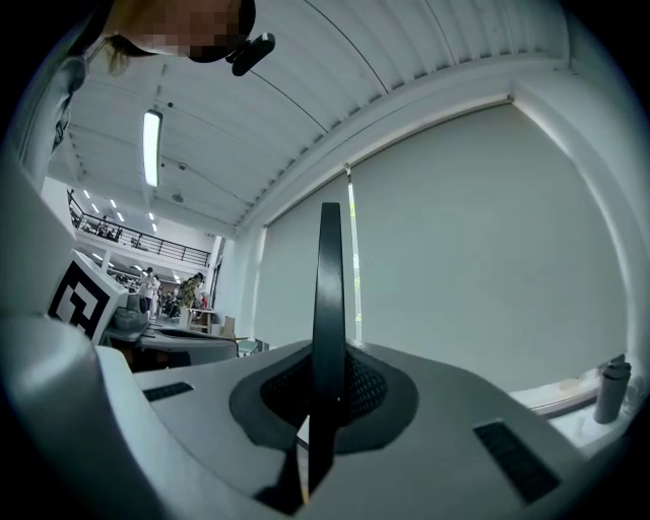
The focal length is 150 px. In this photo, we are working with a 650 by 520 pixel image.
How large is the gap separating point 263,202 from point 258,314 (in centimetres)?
189.7

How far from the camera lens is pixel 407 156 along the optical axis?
1.157 metres

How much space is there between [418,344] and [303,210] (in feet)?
6.543

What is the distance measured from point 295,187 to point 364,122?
125.7cm

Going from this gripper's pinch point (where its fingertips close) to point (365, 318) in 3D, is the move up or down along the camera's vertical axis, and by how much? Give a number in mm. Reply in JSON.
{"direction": "down", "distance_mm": 395}

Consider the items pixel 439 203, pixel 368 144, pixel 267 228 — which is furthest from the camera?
pixel 267 228

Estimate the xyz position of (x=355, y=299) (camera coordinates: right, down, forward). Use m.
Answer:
(0.237, 0.318, 1.203)

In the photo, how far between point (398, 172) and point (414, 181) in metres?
0.204

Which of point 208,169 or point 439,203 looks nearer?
point 439,203

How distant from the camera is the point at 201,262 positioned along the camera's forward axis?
6813mm

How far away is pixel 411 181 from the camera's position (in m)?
1.094

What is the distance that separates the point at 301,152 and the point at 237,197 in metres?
1.591

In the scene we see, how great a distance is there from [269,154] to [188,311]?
12.032ft

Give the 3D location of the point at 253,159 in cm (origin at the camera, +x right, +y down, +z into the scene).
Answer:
(-107.6, -147.1, 187.5)

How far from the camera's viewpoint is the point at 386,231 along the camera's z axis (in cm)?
116.5

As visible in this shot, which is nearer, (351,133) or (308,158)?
(351,133)

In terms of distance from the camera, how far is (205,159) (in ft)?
5.573

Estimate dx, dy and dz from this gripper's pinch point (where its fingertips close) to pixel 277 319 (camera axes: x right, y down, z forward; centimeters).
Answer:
(-63.6, 72.8, 177.0)

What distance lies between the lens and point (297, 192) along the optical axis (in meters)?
2.085

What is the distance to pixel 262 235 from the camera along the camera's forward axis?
9.258 ft

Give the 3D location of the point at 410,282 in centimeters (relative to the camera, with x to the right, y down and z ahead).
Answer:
(56.9, 15.5, 95.1)

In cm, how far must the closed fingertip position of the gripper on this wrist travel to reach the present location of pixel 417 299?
101.1

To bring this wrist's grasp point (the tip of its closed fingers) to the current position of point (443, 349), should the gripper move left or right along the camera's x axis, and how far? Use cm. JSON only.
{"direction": "right", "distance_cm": 70.7}

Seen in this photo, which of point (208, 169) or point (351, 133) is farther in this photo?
point (208, 169)

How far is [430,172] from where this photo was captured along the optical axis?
995 millimetres

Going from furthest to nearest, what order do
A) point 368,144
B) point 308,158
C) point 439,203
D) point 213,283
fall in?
point 213,283
point 308,158
point 368,144
point 439,203

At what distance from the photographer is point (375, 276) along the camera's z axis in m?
1.139
